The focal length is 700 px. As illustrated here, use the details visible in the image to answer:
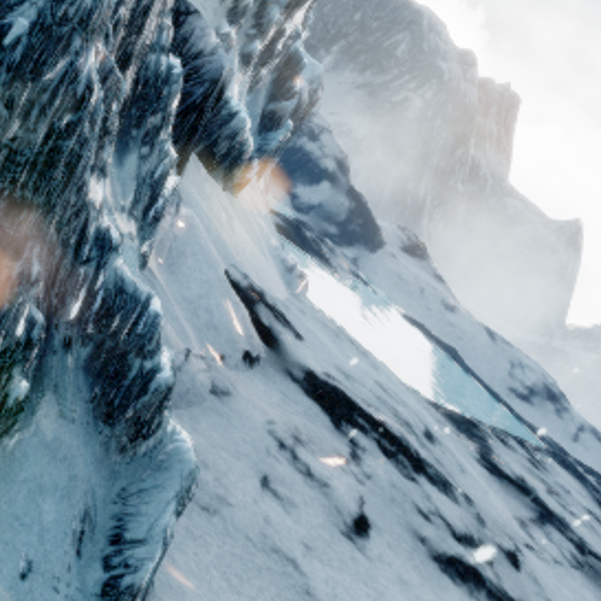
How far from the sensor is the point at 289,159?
51.3 meters

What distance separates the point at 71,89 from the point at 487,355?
159ft

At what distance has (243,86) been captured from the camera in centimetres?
2019

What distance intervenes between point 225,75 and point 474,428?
48.7 ft

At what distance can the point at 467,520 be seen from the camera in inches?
484

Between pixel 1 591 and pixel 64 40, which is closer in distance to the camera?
pixel 64 40

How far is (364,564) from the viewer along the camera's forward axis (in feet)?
27.3

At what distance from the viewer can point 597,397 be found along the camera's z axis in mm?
79066

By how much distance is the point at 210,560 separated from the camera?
20.0ft

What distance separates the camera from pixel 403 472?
38.1 feet

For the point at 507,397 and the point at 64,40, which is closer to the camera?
the point at 64,40

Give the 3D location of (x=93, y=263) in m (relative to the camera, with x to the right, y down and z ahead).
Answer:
(-1.39, -0.25, 4.54)

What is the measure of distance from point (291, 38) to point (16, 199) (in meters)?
19.9

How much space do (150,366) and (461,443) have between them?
1503 centimetres

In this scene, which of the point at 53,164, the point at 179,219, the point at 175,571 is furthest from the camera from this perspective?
the point at 179,219

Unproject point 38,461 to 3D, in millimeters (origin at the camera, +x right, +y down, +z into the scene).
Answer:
(-1568, 960, 4086)

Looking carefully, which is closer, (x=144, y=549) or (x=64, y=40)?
(x=64, y=40)

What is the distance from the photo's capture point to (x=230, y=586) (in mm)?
6061

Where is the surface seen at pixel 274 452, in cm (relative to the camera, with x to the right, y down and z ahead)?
(-39, 177, 875)

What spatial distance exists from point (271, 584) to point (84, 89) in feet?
15.8

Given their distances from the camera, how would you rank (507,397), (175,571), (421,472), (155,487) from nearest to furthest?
1. (155,487)
2. (175,571)
3. (421,472)
4. (507,397)

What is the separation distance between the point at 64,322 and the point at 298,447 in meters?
5.49

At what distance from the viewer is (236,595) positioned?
19.8 feet
